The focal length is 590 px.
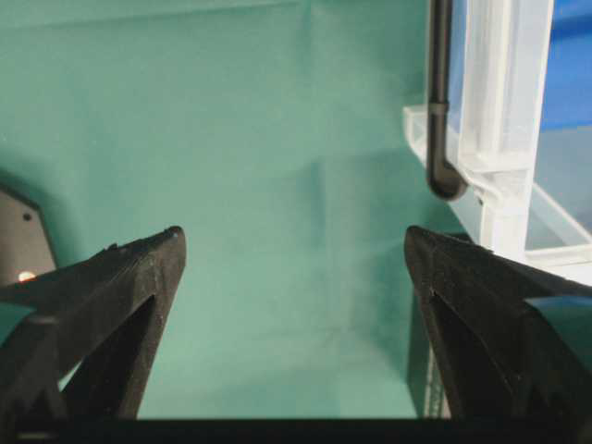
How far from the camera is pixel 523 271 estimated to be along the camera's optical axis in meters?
0.12

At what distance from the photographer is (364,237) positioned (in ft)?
1.38

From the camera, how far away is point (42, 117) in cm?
36.0

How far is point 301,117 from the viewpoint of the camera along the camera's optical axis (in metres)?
0.38

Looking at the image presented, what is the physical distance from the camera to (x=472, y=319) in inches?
4.91

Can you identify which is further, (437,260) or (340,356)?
(340,356)

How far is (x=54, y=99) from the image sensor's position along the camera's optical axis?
1.165ft

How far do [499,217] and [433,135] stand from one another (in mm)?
70

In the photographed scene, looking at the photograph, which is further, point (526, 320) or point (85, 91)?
point (85, 91)

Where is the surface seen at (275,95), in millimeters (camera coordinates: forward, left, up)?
(367, 7, 76)

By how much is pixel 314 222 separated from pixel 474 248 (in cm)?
27.2

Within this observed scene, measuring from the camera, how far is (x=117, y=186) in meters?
0.38

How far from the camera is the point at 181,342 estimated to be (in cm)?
44.8

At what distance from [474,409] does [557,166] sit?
1.018 feet

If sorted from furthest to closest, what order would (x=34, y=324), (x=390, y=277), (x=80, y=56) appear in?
(x=390, y=277)
(x=80, y=56)
(x=34, y=324)

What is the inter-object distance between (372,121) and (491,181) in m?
0.16

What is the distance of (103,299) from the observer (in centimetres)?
11.6

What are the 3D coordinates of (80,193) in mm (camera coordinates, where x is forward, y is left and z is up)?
(384, 135, 15)

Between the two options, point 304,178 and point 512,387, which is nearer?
point 512,387

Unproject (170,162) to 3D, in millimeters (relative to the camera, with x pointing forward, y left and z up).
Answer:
(380, 75, 36)

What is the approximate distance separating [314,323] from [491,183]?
0.25 metres

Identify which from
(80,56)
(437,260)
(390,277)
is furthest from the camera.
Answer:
(390,277)

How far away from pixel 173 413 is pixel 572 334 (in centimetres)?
43.8
